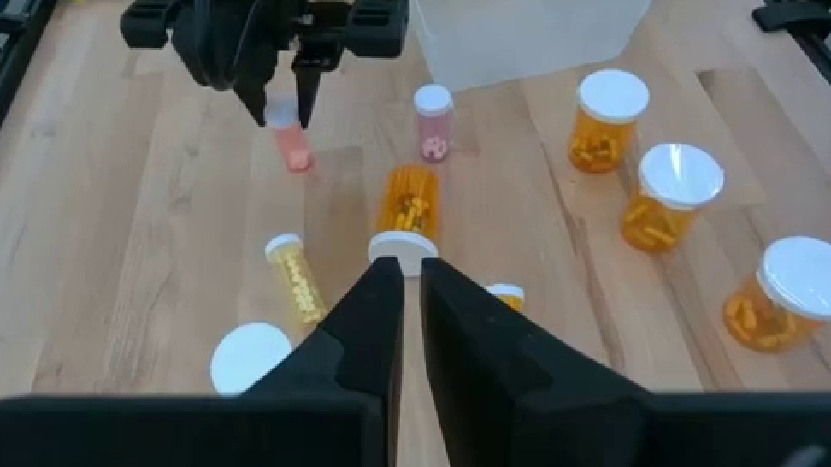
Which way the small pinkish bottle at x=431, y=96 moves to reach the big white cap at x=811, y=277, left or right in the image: right.
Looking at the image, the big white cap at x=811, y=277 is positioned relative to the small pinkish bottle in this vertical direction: down.
